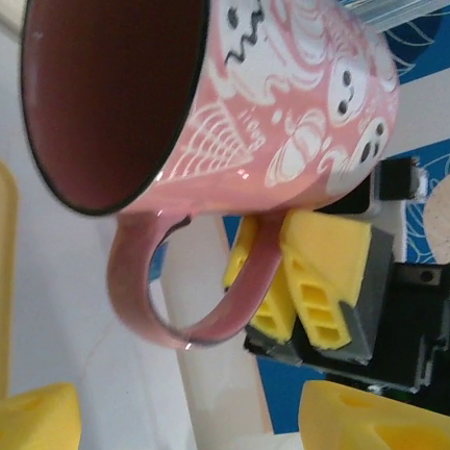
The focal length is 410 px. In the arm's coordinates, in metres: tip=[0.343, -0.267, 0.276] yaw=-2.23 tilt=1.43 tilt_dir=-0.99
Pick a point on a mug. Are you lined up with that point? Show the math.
Mug: pixel (197, 67)
Going straight down, the gripper lands: left of the image
Error right in the image ≈ -0.052 m, after correcting for the viewing angle (in raw pixels, the point is right of the landing spot)
Error up in the image ≈ 0.044 m
Image right, in the arm's axes = (cos(yaw), sin(yaw)) = (cos(-2.23), sin(-2.23)) = (-0.612, -0.790)
Image up, in the arm's axes = (-sin(yaw), cos(yaw)) = (0.790, -0.612)
Move = error right * image right + error up * image up = -0.052 * (-0.612, -0.790) + 0.044 * (0.790, -0.612) = (0.067, 0.014) m
New position = tip + move = (0.343, -0.267) + (0.067, 0.014) = (0.410, -0.253) m
Length of the move = sqrt(0.067^2 + 0.014^2) = 0.068 m
Lined up (within 0.02 m)? 0.068 >= 0.02, so no
